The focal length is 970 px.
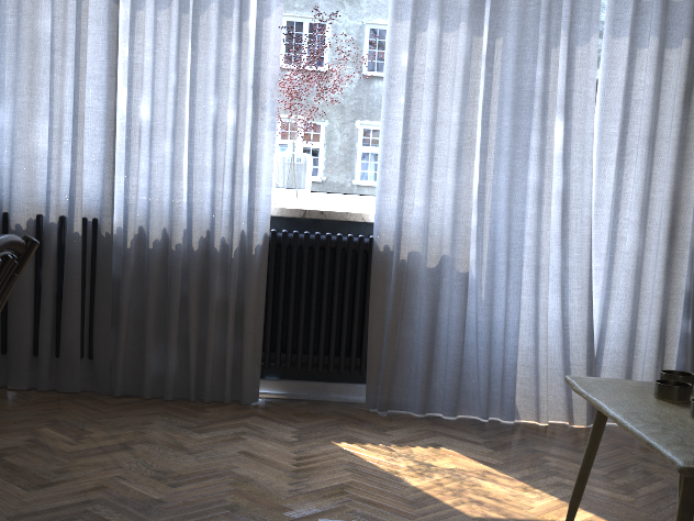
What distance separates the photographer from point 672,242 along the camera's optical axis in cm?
412

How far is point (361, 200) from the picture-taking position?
14.6 feet

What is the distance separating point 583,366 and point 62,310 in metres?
2.20

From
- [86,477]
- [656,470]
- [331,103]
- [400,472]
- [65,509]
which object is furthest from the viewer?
[331,103]

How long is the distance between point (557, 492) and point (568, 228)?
131cm

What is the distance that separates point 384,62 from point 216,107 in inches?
28.0

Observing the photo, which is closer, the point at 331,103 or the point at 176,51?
the point at 176,51

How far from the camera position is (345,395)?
14.1 ft

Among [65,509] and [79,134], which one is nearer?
[65,509]

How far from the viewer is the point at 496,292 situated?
13.5 feet

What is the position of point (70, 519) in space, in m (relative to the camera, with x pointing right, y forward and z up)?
(-0.74, 2.58, -0.69)

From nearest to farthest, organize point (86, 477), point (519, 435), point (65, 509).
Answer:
1. point (65, 509)
2. point (86, 477)
3. point (519, 435)

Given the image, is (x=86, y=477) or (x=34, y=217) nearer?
(x=86, y=477)

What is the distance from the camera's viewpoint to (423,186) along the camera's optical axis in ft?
13.4

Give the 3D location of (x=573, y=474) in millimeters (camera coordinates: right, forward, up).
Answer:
(791, 3349, -744)

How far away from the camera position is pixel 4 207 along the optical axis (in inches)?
160

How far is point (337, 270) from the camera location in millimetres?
4121

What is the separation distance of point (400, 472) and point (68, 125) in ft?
6.60

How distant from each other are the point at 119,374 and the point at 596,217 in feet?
6.92

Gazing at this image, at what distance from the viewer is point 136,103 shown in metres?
3.98

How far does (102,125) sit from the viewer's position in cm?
404

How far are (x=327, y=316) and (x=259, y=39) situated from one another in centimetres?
120

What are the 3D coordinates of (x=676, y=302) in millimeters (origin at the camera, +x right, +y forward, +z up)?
(1396, 4114, -180)
